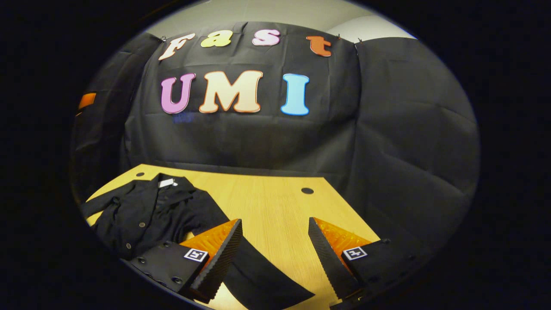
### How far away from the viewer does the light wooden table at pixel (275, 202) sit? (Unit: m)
Estimated at 0.464 metres.

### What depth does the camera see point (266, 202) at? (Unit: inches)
18.1 inches, roughly.

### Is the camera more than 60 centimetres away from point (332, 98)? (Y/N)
Y

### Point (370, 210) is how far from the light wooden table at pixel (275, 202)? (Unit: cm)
Estimated: 61.0 centimetres.

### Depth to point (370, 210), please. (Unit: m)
0.648 metres or so.

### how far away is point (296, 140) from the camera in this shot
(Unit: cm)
It's roughly 81.2 centimetres from the lens.

